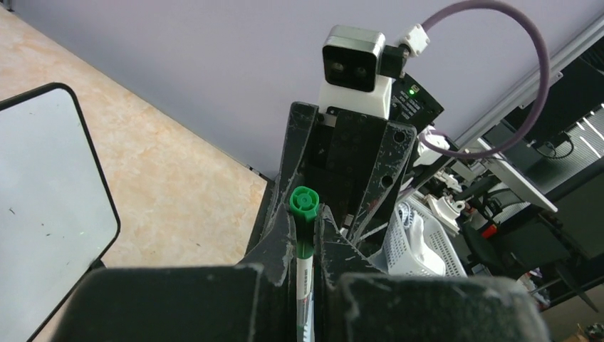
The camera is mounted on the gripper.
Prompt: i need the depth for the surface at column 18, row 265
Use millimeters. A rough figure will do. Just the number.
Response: 273

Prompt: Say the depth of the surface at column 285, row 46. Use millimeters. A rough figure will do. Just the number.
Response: 689

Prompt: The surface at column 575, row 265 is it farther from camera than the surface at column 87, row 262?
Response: Yes.

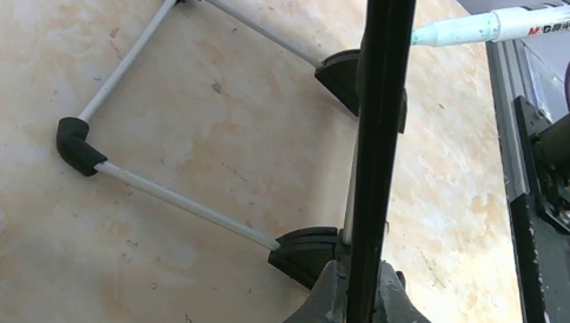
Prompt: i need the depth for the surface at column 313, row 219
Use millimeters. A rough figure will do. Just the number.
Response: 278

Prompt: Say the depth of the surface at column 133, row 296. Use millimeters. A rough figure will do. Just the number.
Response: 198

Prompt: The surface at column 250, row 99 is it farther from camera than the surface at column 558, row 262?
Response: No.

